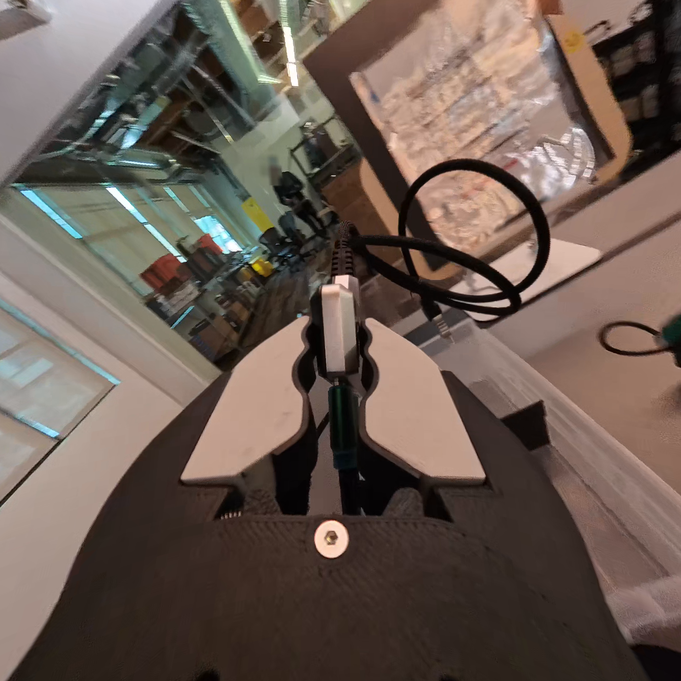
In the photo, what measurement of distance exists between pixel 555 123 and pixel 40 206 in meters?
4.758

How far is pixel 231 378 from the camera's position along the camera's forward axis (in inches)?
3.58

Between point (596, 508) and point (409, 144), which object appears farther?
point (409, 144)

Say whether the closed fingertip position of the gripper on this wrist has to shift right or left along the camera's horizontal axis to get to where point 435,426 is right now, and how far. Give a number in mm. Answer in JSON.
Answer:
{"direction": "right", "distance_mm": 25}

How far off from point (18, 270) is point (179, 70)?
2726 mm

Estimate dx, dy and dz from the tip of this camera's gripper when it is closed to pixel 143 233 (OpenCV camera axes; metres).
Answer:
(-3.149, -1.709, 4.431)

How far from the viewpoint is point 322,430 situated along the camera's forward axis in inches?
21.88

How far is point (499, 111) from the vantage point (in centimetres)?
40.9

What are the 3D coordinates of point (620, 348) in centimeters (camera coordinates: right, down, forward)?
(34.9, 1.0, 35.6)

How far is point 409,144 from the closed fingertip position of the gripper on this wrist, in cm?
41.7

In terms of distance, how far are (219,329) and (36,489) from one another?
77.71 inches

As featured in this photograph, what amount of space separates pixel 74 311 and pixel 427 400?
3.543 m

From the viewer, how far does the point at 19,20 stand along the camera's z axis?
181.4 centimetres

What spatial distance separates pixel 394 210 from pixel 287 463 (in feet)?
1.527

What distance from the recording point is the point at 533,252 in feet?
1.890

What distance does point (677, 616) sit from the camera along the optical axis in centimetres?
17.7

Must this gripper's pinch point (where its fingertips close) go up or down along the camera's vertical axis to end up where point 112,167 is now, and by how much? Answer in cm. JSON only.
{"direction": "up", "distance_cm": 267.9}

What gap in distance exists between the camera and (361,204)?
102.56 inches

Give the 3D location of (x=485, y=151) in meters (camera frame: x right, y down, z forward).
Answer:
(0.215, -0.279, 0.422)

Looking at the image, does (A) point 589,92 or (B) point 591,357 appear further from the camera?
(A) point 589,92

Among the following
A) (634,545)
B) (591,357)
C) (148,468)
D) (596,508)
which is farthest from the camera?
(591,357)

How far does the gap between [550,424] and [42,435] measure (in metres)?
3.074

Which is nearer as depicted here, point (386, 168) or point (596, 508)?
point (596, 508)

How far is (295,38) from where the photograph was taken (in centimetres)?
364.3

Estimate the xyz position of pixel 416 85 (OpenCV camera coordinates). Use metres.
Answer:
(0.108, -0.365, 0.409)

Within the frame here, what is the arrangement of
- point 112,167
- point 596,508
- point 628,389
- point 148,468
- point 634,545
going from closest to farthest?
point 148,468
point 634,545
point 596,508
point 628,389
point 112,167

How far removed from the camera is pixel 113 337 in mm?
2774
